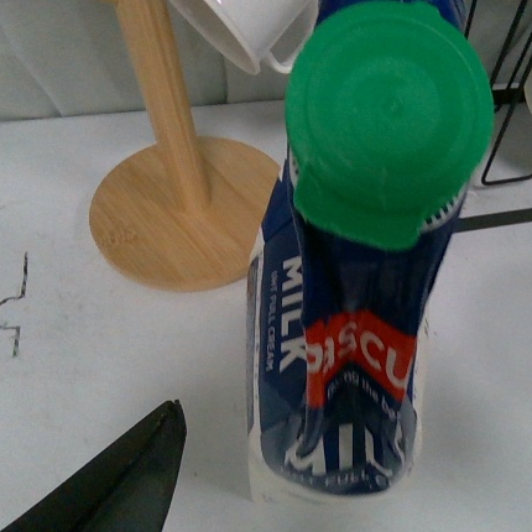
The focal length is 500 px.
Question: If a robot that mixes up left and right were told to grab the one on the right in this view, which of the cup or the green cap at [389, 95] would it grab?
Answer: The cup

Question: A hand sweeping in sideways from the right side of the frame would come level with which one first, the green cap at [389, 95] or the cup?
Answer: The green cap

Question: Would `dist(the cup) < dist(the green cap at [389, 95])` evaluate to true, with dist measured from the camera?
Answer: No

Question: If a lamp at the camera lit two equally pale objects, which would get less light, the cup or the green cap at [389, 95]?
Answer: The cup

